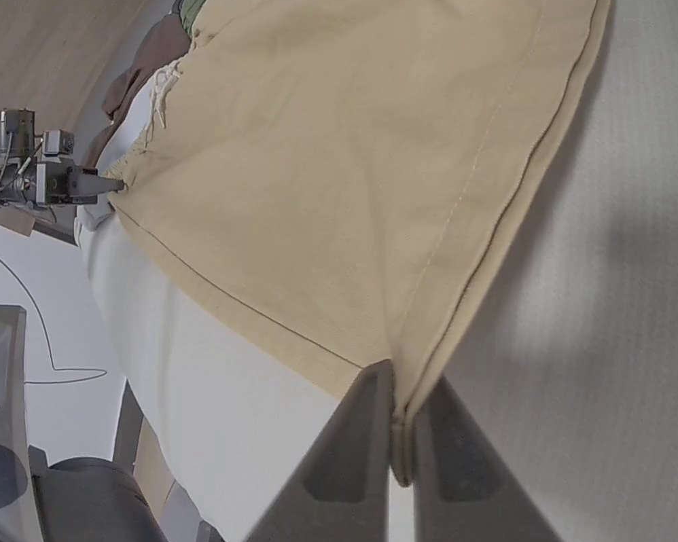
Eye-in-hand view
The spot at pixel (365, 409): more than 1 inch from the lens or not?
yes
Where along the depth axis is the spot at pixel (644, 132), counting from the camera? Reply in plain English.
2.8 inches.
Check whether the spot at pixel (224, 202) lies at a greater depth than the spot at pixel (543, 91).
yes
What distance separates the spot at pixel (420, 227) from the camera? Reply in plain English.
4.2 inches, roughly.
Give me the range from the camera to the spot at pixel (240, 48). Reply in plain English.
8.7 inches or so.
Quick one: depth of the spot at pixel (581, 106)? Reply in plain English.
Estimated at 3.3 inches.
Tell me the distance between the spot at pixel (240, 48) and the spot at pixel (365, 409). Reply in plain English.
approx 9.7 inches
